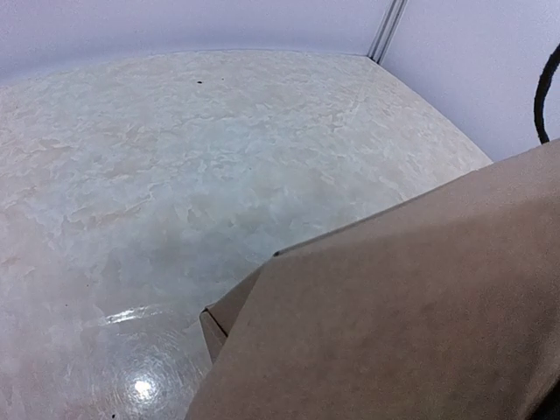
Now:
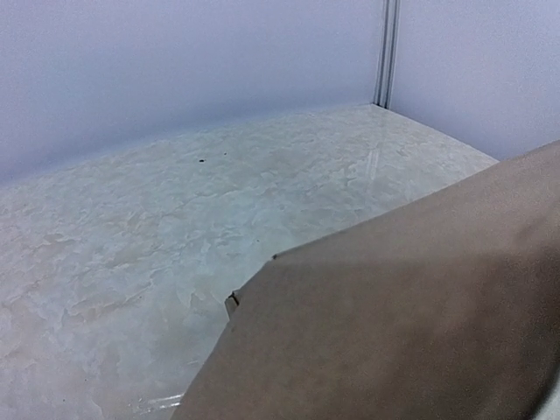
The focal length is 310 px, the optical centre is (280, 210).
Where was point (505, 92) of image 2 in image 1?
[496, 83]
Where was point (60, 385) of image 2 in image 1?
[62, 290]
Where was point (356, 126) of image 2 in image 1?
[348, 76]
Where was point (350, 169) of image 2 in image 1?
[338, 117]
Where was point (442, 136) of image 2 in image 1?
[426, 105]
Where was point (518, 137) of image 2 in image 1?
[496, 127]
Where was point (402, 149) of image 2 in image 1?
[387, 108]
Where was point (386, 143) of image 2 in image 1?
[373, 100]
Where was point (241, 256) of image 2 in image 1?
[235, 181]
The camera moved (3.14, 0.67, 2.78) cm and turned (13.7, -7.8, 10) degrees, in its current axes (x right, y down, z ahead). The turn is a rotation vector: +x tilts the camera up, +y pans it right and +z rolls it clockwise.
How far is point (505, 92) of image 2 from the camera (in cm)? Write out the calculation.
Same point in image 1: (496, 83)
Lens distortion: too large to triangulate
Estimated depth ≈ 45.3 cm
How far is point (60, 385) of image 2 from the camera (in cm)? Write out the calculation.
Same point in image 1: (62, 290)
Lens distortion: too large to triangulate
Estimated depth ≈ 14.6 cm
